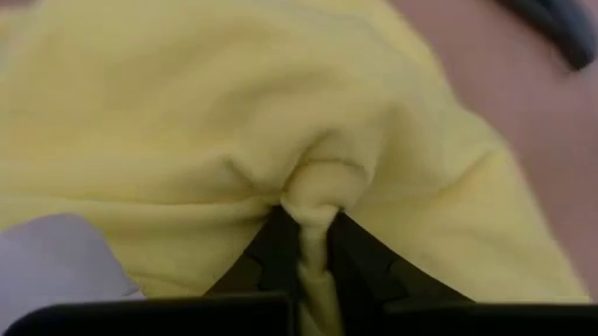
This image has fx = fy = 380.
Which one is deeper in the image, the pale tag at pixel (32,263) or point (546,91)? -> Point (546,91) is the farther one.
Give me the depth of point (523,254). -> That's 0.130 m.
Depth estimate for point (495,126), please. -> Maybe 0.177 m.
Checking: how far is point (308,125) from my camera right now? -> I'd estimate 0.109 m.
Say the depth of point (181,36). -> The depth is 0.121 m.
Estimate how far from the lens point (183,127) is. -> I'd say 0.117 m.
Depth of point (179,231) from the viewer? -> Around 0.106 m.
